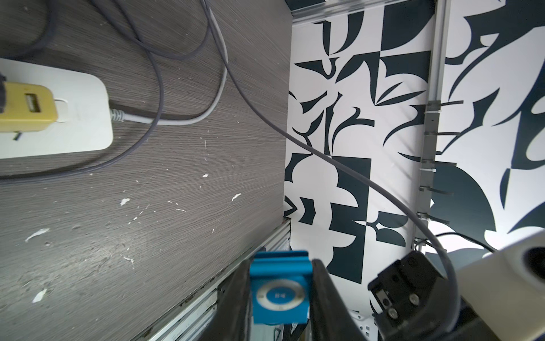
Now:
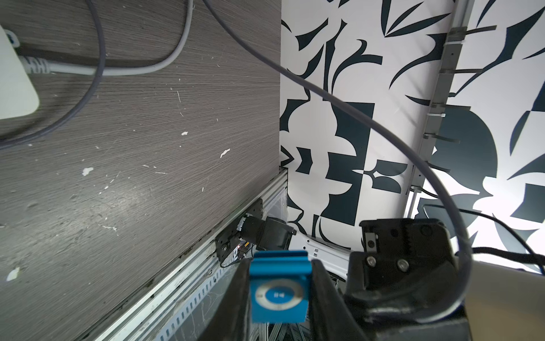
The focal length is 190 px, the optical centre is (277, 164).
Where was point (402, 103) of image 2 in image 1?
[396, 159]
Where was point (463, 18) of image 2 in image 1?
[436, 94]
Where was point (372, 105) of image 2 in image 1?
[369, 160]
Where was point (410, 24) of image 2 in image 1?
[394, 97]
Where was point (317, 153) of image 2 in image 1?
[320, 204]
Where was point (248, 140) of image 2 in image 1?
[256, 187]
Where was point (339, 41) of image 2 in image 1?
[336, 107]
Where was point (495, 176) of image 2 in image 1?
[494, 229]
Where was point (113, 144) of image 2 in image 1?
[149, 180]
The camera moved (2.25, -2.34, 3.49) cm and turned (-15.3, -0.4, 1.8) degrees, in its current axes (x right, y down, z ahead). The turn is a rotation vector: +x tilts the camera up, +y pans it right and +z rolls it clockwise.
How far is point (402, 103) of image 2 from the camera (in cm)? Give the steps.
Same point in image 1: (396, 159)
Lens distortion: small
Without the rotation = (396, 159) rotated by (15.3, 0.4, -1.8) degrees = (402, 102)
Shift in y = 102 - 103 = -1 px, too small to triangulate
Estimated depth ~ 55.6 cm
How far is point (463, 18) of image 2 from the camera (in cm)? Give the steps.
Same point in image 1: (436, 94)
Lens distortion: small, but non-square pixels can throw off triangulation
Estimated depth ~ 43.9 cm
